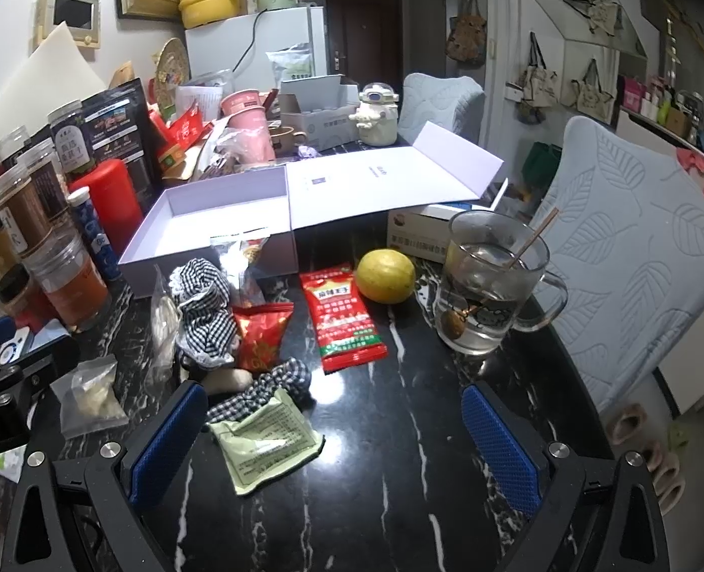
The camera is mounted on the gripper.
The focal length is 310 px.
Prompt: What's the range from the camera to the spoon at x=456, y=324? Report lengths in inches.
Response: 10.0 inches

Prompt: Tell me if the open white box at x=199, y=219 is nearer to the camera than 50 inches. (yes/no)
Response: yes

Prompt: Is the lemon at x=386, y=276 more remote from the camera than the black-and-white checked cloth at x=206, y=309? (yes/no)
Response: yes

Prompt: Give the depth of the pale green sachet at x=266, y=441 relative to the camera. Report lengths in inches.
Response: 7.7 inches

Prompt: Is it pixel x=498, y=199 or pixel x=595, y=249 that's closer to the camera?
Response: pixel x=498, y=199

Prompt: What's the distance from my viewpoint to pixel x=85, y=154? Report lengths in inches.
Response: 11.4 inches

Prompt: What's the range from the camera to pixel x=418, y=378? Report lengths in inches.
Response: 10.1 inches

